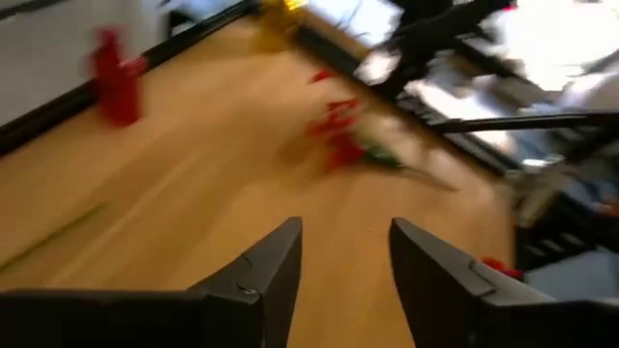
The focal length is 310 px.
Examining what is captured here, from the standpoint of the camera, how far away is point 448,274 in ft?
0.215

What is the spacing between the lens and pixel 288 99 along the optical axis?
1.899ft

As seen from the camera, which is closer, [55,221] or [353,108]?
[55,221]

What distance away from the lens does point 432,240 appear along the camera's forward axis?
0.275 feet

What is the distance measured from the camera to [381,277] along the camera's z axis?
0.453 meters

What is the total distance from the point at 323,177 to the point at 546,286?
0.680 meters

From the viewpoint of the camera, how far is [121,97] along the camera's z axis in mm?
398

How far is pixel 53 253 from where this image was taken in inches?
12.71

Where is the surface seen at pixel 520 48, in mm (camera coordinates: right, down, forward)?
(666, -411, 990)

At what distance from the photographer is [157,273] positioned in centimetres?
34.9

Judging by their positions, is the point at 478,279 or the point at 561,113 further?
the point at 561,113

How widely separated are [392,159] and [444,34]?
24.7 centimetres

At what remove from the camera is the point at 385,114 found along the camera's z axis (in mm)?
663

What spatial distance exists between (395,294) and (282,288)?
1.369 feet

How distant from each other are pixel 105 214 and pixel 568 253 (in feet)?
3.073

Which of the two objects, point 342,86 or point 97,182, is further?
point 342,86

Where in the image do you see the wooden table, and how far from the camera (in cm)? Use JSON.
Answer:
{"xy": [192, 193], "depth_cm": 41.4}

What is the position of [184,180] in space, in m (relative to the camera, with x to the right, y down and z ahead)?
(-0.172, 0.004, 0.420)
